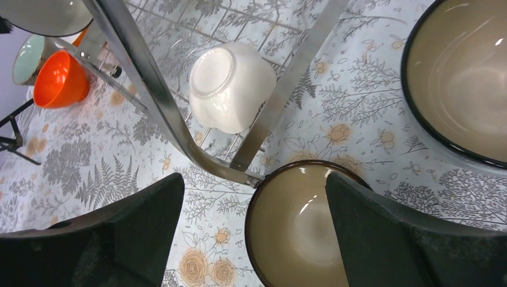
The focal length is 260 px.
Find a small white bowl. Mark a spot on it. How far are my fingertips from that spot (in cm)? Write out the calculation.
Where the fingertips would meet: pixel (254, 178), depth ≈ 14.9 cm
Small white bowl: pixel (233, 77), depth ≈ 23.4 cm
Ahead = object depth - fingertip depth = 23.4 - 14.9 = 8.5 cm
Right of the fingertips ≈ -2.0 cm
Down from the fingertips ≈ -8.1 cm
Total distance = √(ahead² + right² + down²) = √(8.5² + (-2.0)² + (-8.1)²) = 11.9 cm
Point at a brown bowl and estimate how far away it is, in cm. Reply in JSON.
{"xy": [291, 241], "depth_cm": 24.3}
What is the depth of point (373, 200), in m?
0.098
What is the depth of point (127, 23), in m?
0.102
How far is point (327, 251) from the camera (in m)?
0.235
